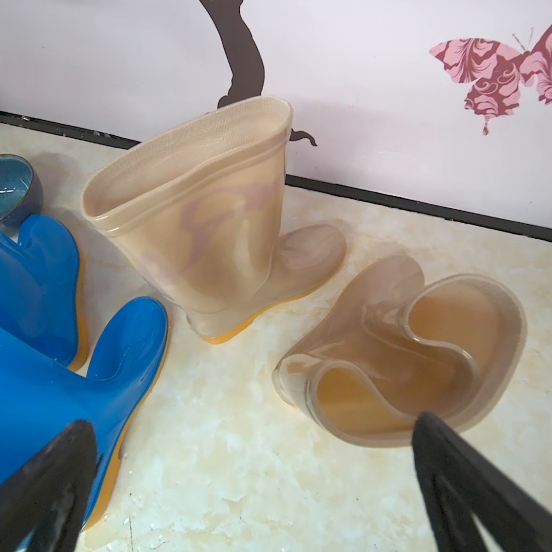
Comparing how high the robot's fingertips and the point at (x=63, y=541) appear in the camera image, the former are higher.
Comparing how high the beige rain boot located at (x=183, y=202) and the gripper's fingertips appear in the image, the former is higher.
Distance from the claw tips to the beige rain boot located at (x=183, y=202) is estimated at 171mm.
